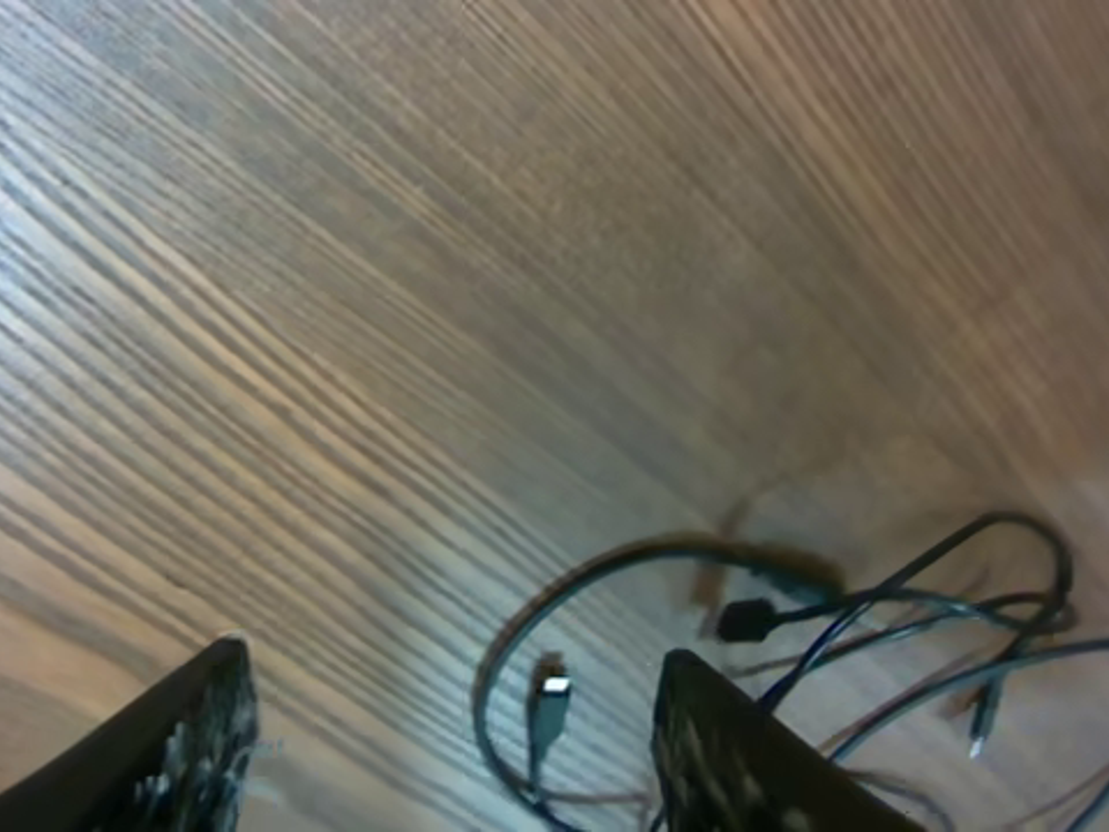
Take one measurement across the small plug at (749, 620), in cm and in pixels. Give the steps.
Actual size ≈ 2.3 cm
Opposite edges: (719, 620), (782, 620)
Size in the image = 782 - 719 = 63 px
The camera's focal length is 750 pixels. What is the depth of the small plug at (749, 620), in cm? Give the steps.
Distance from the camera = focal length × actual size / size in the image = 750 × 2.3 / 63 = 27.4 cm
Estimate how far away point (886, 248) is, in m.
0.201
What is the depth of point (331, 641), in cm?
24.3
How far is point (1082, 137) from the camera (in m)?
0.193
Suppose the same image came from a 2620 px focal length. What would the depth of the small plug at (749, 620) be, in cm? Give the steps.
Distance from the camera = focal length × actual size / size in the image = 2620 × 2.3 / 63 = 95.7 cm
